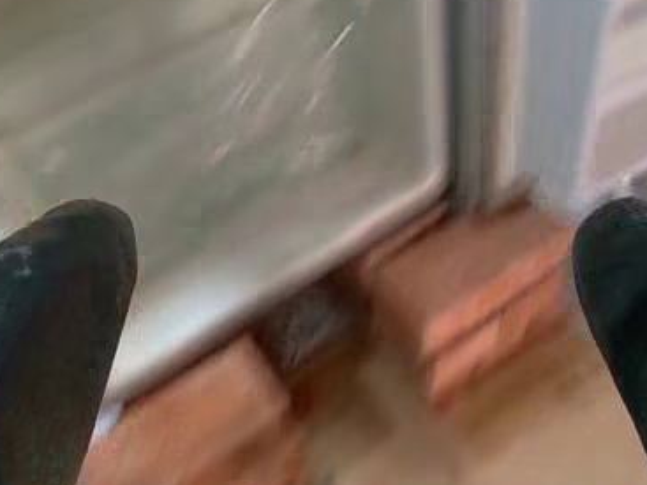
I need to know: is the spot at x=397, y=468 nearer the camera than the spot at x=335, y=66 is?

no

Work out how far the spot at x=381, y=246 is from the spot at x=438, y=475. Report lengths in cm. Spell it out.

twenty-six centimetres

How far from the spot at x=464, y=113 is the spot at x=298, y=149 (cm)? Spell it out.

seventeen centimetres

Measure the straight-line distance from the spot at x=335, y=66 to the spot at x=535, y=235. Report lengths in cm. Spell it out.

twenty-eight centimetres

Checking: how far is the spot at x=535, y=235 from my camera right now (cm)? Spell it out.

seventy-seven centimetres

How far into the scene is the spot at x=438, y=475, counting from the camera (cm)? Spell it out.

eighty-one centimetres

